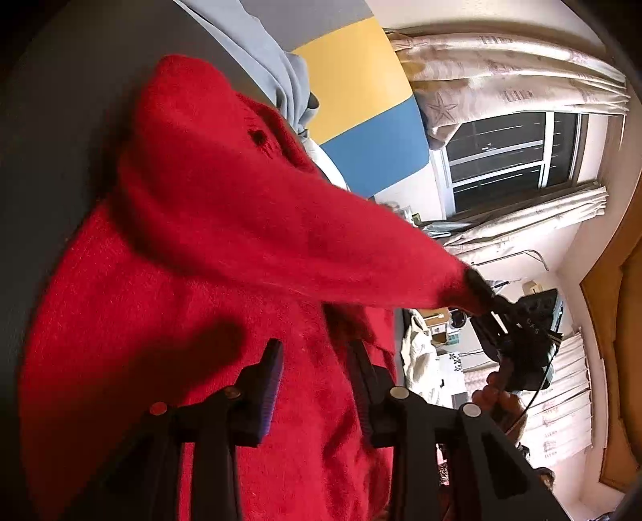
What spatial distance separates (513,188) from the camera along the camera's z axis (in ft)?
4.639

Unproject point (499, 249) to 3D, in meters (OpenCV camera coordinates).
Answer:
(1.497, -0.236, 1.594)

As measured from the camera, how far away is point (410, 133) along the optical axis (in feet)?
2.868

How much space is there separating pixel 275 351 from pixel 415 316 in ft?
2.883

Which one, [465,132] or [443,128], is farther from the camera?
[465,132]

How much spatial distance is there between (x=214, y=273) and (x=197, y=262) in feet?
0.040

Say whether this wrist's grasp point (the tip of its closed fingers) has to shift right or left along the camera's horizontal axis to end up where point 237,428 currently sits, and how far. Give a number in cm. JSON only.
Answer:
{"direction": "left", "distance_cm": 2.4}

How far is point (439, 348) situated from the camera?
2879mm

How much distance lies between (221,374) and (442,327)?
2640mm

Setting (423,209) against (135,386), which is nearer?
(135,386)

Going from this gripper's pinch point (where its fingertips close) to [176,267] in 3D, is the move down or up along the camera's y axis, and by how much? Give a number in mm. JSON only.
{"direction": "up", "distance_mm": 41}

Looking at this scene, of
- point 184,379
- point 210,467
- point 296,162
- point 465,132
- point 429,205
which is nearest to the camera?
point 210,467

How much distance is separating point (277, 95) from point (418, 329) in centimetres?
86.8

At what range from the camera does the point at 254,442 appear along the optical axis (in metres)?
0.064

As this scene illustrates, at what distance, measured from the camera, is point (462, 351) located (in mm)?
2743

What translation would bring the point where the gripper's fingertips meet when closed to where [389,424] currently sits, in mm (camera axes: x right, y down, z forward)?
(24, 13, -62)

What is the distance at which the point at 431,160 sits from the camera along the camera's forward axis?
125.4 cm

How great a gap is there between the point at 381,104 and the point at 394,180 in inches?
15.75

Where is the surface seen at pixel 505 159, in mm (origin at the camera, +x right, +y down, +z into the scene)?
(1348, -845, 1210)

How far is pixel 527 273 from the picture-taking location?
6.721 ft

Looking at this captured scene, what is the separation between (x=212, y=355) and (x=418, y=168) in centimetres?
122.0

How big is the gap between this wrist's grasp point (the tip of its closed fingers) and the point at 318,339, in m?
0.083

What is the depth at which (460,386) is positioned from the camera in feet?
8.097

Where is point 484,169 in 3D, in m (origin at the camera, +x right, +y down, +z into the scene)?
(1.183, -0.765, 1.310)

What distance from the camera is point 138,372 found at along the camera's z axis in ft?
0.264

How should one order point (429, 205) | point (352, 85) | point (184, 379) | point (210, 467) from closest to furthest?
1. point (210, 467)
2. point (184, 379)
3. point (352, 85)
4. point (429, 205)

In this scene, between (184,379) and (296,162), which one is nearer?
(184,379)
